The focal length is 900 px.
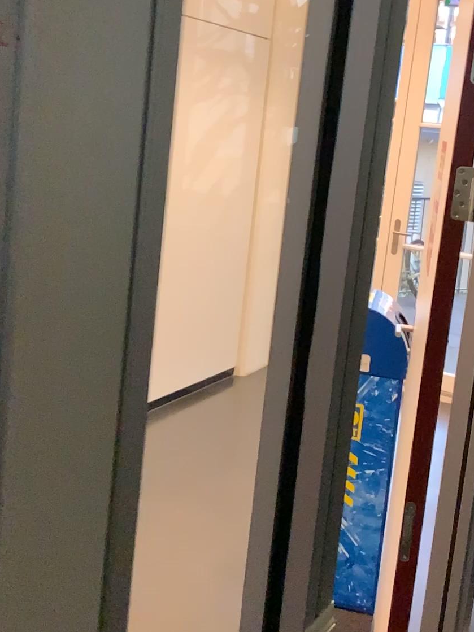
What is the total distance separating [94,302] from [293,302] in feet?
1.61

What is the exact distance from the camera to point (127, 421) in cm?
69

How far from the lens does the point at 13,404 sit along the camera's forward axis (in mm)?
547

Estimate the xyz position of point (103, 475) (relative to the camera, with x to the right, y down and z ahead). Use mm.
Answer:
(-97, 116, 668)

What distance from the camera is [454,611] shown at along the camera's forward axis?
2139 mm

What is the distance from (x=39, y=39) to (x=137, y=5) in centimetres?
11

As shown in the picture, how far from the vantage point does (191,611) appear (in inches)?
129

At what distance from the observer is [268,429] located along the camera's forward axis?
1148mm

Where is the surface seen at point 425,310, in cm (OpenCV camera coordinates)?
(43, -1, 208)

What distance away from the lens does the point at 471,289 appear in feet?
6.56

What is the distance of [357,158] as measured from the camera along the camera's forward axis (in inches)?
41.3

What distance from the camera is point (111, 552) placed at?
0.71m

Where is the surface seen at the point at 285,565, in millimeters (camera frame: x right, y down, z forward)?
(60, 308, 1147)

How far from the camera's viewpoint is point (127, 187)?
0.63 metres

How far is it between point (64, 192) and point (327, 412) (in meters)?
0.61
